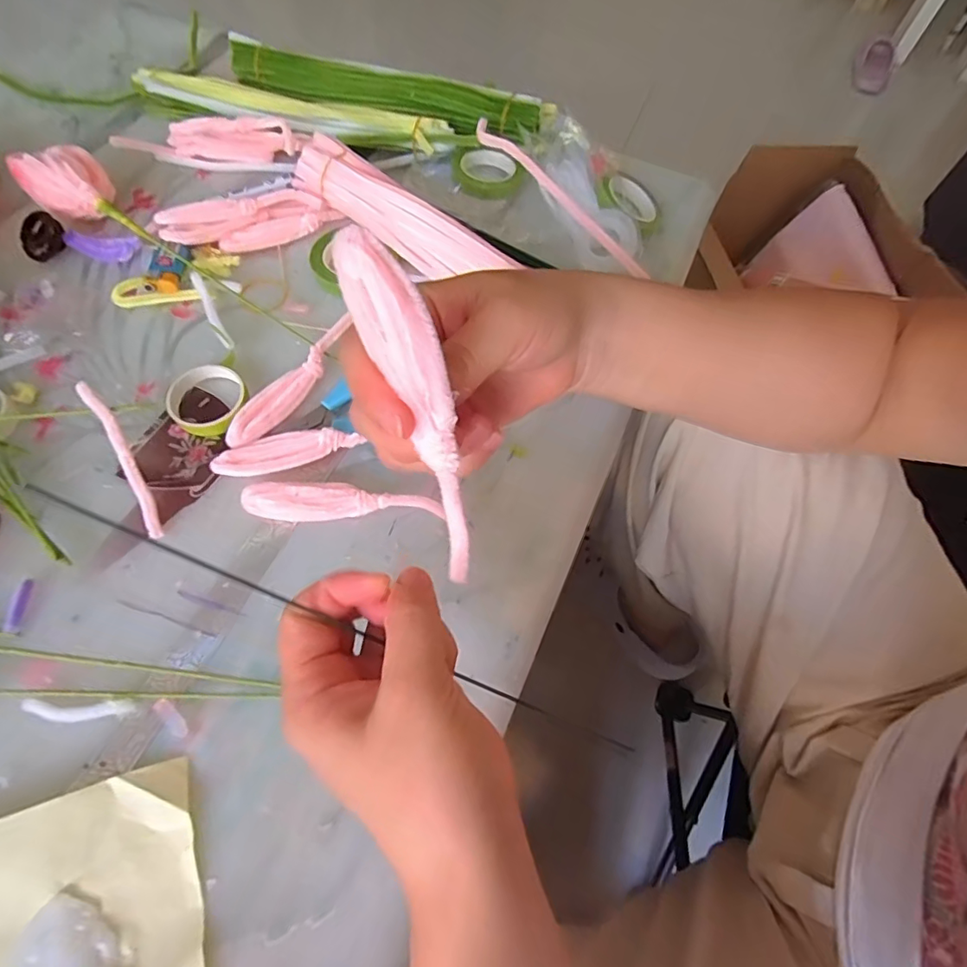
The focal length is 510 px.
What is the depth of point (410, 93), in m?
0.45
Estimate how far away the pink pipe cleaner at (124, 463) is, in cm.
30.7
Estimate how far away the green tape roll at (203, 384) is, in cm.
34.7
